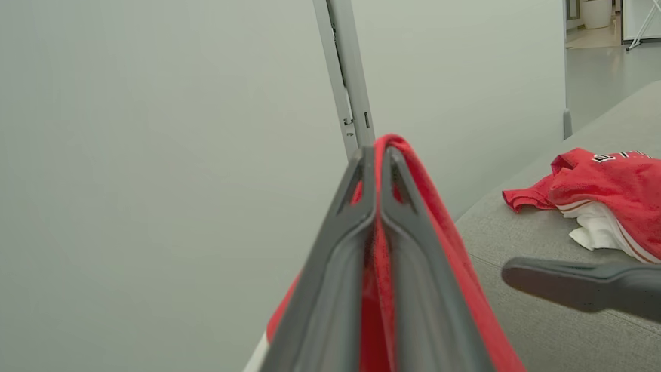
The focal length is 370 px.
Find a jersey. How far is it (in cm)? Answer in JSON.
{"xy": [625, 196], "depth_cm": 42.7}
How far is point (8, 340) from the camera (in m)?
0.435
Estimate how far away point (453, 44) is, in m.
0.931
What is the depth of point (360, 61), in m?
0.749
